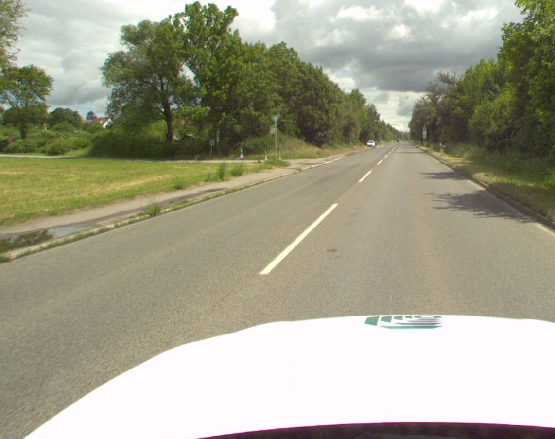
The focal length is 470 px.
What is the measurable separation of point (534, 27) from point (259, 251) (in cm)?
984

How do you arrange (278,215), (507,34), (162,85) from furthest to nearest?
(162,85) > (507,34) > (278,215)

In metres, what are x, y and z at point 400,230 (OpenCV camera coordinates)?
(2.05, 0.21, 7.74)

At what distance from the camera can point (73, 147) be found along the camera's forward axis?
67.5 meters

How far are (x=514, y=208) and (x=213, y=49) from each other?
4788 centimetres

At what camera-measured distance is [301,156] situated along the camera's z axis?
146 ft

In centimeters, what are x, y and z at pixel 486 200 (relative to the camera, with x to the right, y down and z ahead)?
(514, -37, 1091)

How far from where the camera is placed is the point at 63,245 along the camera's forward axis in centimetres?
952

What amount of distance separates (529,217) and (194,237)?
6.12 m

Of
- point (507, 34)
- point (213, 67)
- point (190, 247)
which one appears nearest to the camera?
point (190, 247)

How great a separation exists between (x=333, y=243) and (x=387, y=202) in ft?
15.3

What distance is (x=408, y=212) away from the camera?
372 inches

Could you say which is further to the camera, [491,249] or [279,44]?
[279,44]

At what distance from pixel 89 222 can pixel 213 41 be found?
44.1m

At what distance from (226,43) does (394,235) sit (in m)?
46.7

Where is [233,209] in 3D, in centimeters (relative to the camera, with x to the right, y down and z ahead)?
(-97, -27, 1234)

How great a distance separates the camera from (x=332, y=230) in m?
8.23

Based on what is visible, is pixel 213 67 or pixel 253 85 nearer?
pixel 253 85

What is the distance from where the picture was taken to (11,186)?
28075 mm

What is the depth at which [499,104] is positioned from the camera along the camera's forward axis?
29331 mm

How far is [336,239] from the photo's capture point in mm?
7465

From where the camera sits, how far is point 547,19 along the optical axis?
976cm
